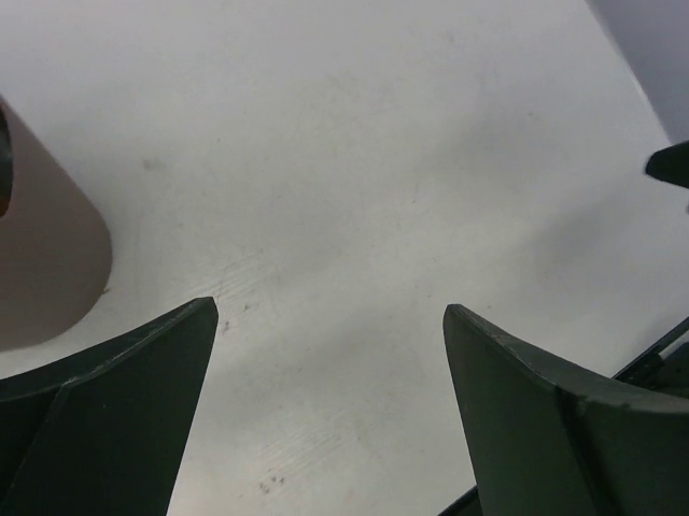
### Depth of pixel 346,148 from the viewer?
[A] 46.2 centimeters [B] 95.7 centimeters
A

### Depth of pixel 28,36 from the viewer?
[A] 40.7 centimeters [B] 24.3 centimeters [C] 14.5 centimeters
A

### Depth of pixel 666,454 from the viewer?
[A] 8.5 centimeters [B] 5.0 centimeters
B

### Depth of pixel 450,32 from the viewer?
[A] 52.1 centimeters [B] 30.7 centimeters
A

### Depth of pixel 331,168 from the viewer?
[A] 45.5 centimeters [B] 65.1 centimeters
A

